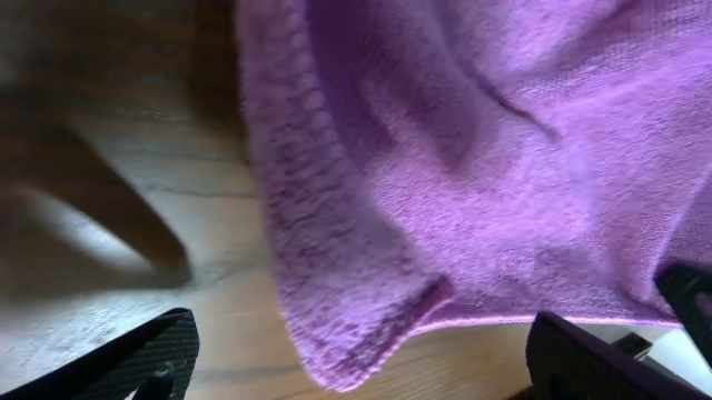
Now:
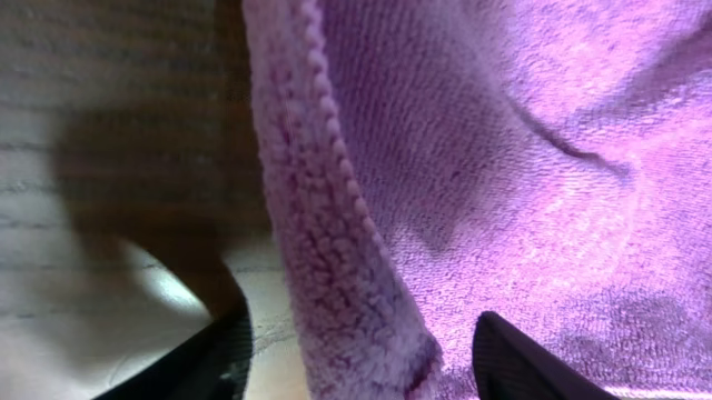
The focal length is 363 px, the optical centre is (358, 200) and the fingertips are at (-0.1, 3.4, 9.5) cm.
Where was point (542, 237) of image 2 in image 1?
[483, 182]
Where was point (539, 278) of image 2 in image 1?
[478, 221]
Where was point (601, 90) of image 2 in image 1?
[536, 54]
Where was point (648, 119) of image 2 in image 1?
[571, 82]
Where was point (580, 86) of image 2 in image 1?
[518, 48]
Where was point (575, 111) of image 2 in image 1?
[514, 71]
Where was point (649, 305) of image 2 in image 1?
[563, 250]
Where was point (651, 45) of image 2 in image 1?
[579, 18]
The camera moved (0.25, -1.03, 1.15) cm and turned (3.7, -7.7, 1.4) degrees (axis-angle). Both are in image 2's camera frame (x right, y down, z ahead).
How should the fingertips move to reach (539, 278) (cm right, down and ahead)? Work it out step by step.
Same point in image 1: (478, 221)
Lens distortion: small
Without the rotation = (478, 221) rotated by (-3.7, 7.7, -1.4) degrees = (537, 243)
Disparity in y = 243 − 278 = -35 px
Pixels from centre = 243 − 200 = 43 px
Depth = (focal length × move down − pixels from centre × move ahead) ÷ disparity = (363 × (-1.03) − 43 × 1.15) ÷ (-35) = (-373.89 − 49.45) ÷ (-35) = -423.34 ÷ (-35) = 12.1 cm
Right of the camera = (x − centre x) × depth ÷ focal length = (539 − 358) × 12.1 ÷ 363 = 6.0 cm
Down from the camera = (y − centre y) × depth ÷ focal length = (278 − 200) × 12.1 ÷ 363 = 2.6 cm
Offset = (right, down, depth) − fingertips = (6.0, 2.6, 12.1) − (-0.1, 3.4, 9.5) = (6.1, -0.8, 2.6) cm
Between the fingers? no
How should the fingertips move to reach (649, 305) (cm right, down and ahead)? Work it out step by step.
Same point in image 1: (563, 250)
Lens distortion: small
Without the rotation = (563, 250) rotated by (-3.7, 7.7, -1.4) degrees = (638, 274)
Disparity in y = 274 − 305 = -31 px
Pixels from centre = 274 − 200 = 74 px
Depth = (focal length × move down − pixels from centre × move ahead) ÷ disparity = (363 × (-1.03) − 74 × 1.15) ÷ (-31) = (-373.89 − 85.1) ÷ (-31) = -458.99 ÷ (-31) = 14.8 cm
Right of the camera = (x − centre x) × depth ÷ focal length = (649 − 358) × 14.8 ÷ 363 = 11.9 cm
Down from the camera = (y − centre y) × depth ÷ focal length = (305 − 200) × 14.8 ÷ 363 = 4.3 cm
Offset = (right, down, depth) − fingertips = (11.9, 4.3, 14.8) − (-0.1, 3.4, 9.5) = (12.0, 0.9, 5.3) cm
Between the fingers? no
